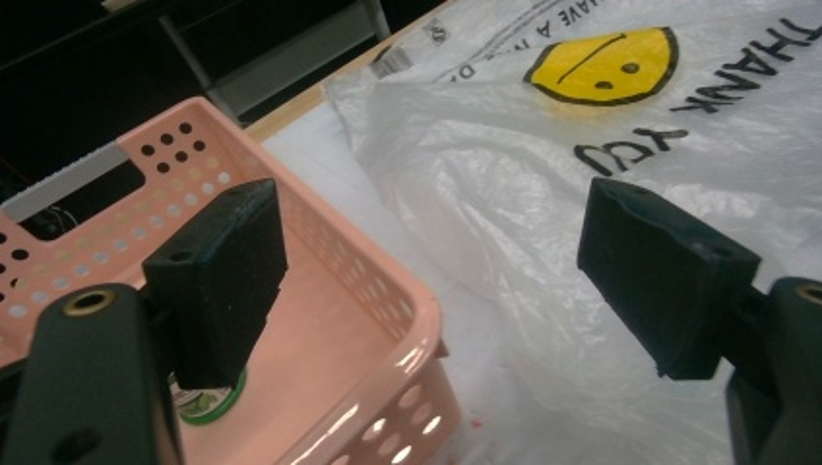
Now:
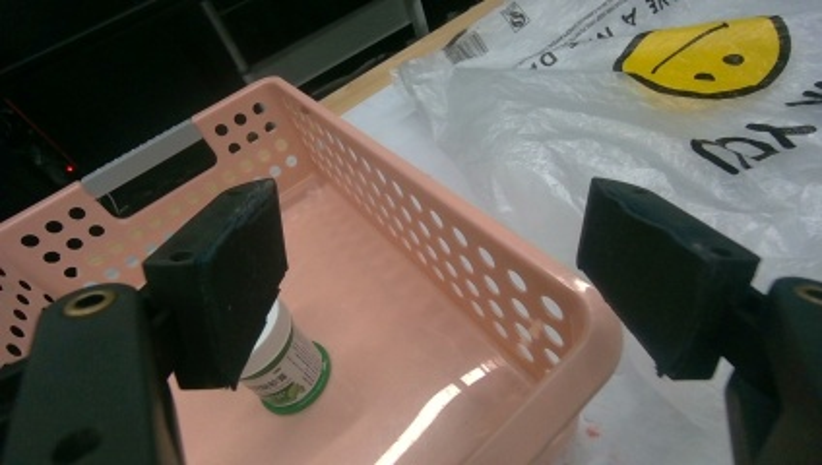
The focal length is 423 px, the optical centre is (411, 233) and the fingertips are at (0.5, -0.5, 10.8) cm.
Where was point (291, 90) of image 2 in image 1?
[211, 109]
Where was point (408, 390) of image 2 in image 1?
[320, 390]
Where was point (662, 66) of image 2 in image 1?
[567, 76]
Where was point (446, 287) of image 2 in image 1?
[354, 294]
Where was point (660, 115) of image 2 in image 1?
[556, 123]
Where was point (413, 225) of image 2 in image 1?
[316, 237]
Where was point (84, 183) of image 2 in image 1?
[4, 207]
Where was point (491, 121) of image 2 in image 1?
[398, 133]
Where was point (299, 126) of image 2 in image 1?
[226, 145]
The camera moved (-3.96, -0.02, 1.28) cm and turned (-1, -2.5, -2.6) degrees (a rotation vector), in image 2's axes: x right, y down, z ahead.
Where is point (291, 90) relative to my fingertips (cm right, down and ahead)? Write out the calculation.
Match in image 1: (211, 109)
Lens distortion: small
Without the rotation = (211, 109) rotated by (1, 2.5, 2.6) degrees = (238, 95)
Disparity in x = 238 - 291 = -53 px
Pixels from centre = 238 - 411 = -173 px
Depth = (focal length * move right - pixels from centre * move ahead) / disparity = (423 * (-3.96) - (-173) * 1.28) / (-53) = (-1675.08 - (-221.44)) / (-53) = -1453.64 / (-53) = 27.4 cm
Right of the camera = (x - centre x) * depth / focal length = (291 - 411) * 27.4 / 423 = -7.8 cm
Down from the camera = (y - centre y) * depth / focal length = (90 - 233) * 27.4 / 423 = -9.3 cm
From the fingertips = (right, down, depth) - fingertips = (-7.8, -9.3, 27.4) - (0.5, -0.5, 10.8) = (-8.3, -8.8, 16.6) cm
If I closed now, would that point be between the fingertips? no
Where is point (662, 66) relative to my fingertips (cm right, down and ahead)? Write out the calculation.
Match in image 1: (567, 76)
Lens distortion: small
Without the rotation = (567, 76) rotated by (1, 2.5, 2.6) degrees = (597, 73)
Disparity in x = 597 - 662 = -65 px
Pixels from centre = 597 - 411 = 186 px
Depth = (focal length * move right - pixels from centre * move ahead) / disparity = (423 * (-3.96) - 186 * 1.28) / (-65) = (-1675.08 - 238.08) / (-65) = -1913.16 / (-65) = 29.4 cm
Right of the camera ≈ 17.6 cm
Down from the camera ≈ -11.8 cm
From the fingertips = (right, down, depth) - fingertips = (17.6, -11.8, 29.4) - (0.5, -0.5, 10.8) = (17.1, -11.3, 18.6) cm
If I closed now, would that point be between the fingertips? no
